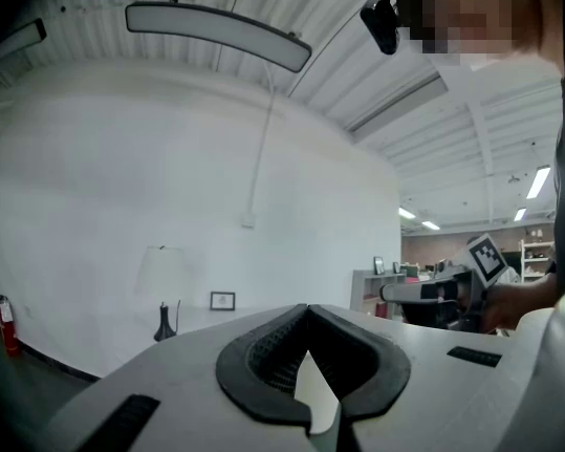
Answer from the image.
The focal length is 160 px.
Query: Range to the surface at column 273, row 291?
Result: 107.6 cm.
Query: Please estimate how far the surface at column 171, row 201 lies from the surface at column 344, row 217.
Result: 136.0 cm.
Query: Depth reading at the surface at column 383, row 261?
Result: 155.0 cm.
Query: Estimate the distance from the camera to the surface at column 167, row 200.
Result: 88.5 cm.
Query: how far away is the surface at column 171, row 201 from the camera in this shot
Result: 89.5 cm.
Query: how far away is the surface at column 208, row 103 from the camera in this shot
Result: 101.4 cm.
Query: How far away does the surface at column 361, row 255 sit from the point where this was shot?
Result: 144.0 cm.
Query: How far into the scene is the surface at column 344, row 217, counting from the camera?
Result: 139.8 cm.
